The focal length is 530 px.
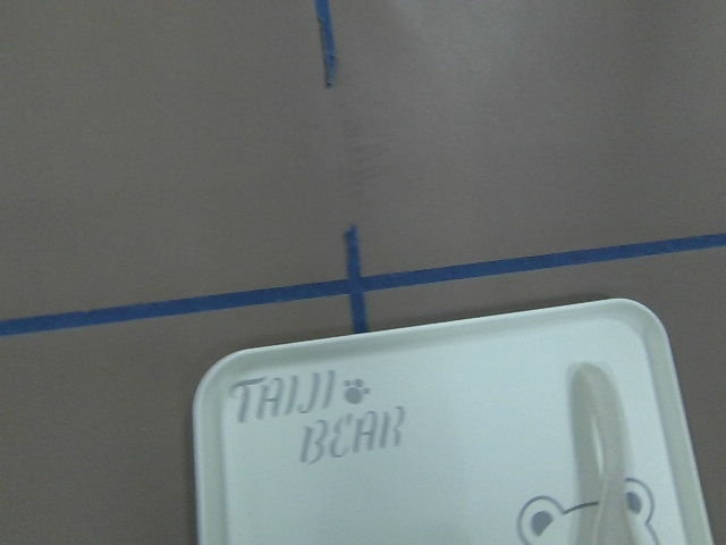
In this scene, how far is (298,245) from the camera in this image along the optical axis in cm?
35.0

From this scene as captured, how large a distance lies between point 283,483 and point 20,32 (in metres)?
0.345

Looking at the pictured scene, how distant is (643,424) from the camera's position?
354mm

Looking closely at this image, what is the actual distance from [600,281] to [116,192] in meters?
0.334

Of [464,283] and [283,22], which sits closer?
[464,283]

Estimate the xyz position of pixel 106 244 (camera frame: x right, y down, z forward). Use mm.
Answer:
(-163, -20, 333)

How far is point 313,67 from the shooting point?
0.379 m

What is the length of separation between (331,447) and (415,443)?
2.08 inches

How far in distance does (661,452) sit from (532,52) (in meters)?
0.303

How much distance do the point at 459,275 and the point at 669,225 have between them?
0.168 meters

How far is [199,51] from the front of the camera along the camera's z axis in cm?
36.9

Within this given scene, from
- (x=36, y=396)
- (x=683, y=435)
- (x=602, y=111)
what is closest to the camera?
(x=36, y=396)

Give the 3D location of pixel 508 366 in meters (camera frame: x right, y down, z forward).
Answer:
(0.096, 0.060, 0.350)

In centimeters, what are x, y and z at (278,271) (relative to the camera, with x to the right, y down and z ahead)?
(-5.5, -0.2, 34.4)

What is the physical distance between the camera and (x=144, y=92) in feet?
1.173

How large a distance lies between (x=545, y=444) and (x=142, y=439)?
0.251m

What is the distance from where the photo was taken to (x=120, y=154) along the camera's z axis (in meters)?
0.346

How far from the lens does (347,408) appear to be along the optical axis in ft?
1.082

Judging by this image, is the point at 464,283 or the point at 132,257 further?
the point at 464,283

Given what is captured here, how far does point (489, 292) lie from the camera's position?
36.1 centimetres

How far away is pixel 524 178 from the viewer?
38.3 centimetres

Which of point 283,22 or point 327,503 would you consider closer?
point 327,503

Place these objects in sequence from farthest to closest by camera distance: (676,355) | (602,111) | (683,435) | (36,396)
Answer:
(602,111) > (676,355) > (683,435) > (36,396)
